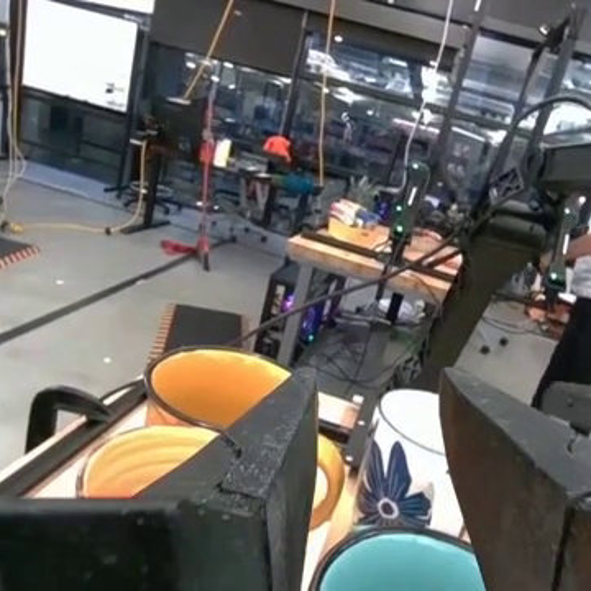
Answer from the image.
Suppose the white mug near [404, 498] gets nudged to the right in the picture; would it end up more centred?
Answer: no
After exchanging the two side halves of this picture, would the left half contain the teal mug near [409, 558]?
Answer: yes
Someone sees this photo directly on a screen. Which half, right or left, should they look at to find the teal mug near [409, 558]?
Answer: right
